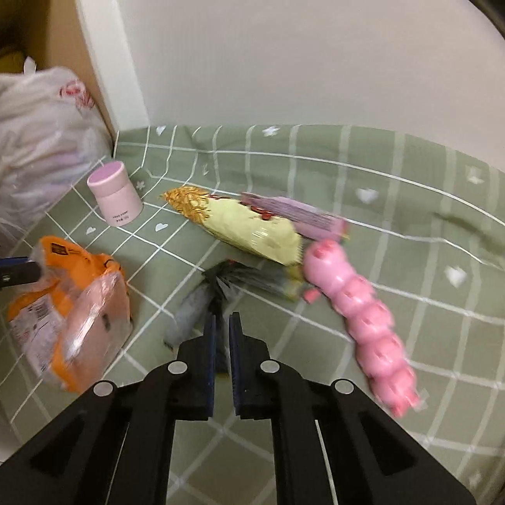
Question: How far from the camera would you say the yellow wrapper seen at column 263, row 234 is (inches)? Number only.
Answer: 6.5

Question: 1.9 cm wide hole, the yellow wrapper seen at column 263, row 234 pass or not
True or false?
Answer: False.

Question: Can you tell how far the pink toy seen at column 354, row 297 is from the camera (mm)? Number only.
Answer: 134

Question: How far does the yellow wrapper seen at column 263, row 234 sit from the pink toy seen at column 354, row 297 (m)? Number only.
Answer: 0.076

